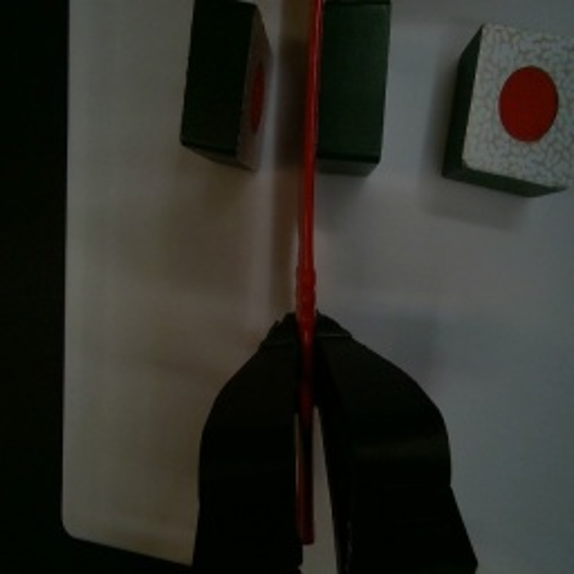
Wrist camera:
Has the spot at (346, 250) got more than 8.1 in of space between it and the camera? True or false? false
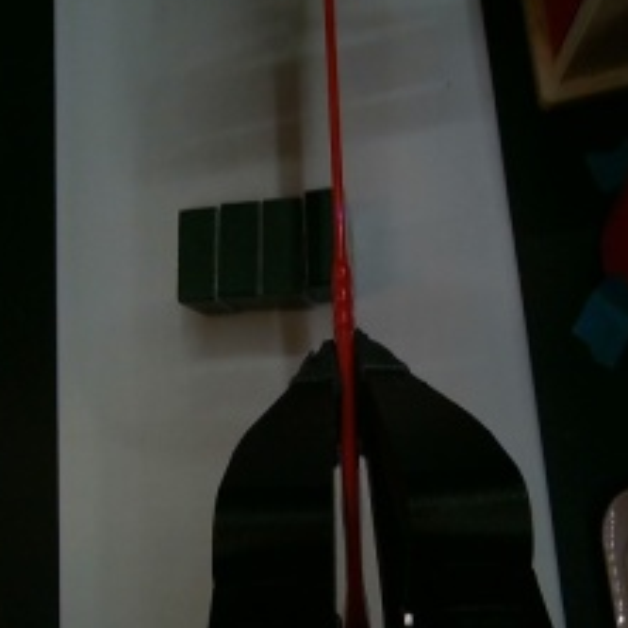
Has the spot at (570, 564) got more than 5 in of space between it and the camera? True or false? true
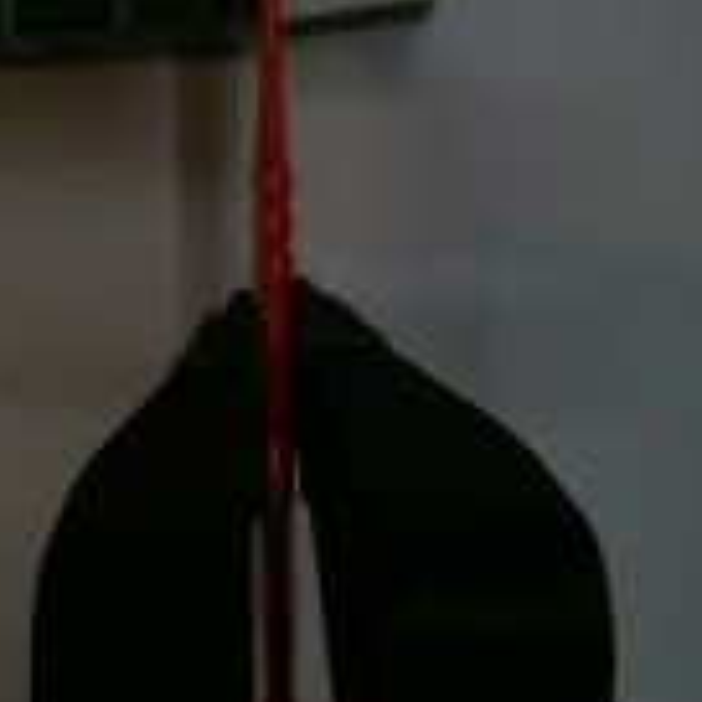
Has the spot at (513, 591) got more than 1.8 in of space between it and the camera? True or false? true
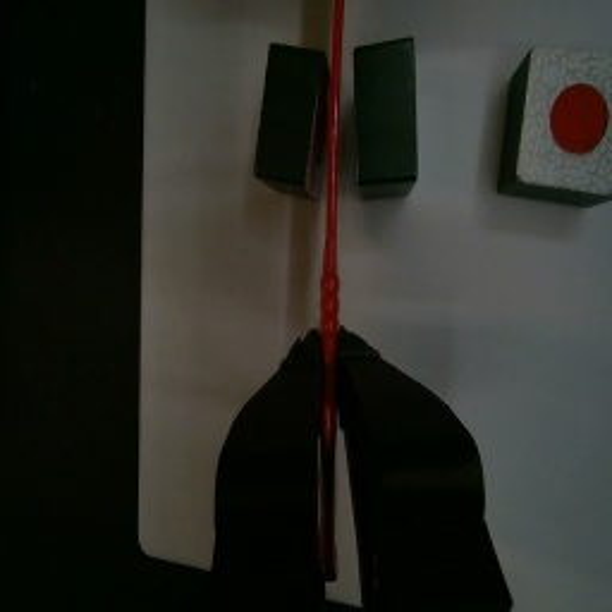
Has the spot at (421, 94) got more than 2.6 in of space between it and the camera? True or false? true
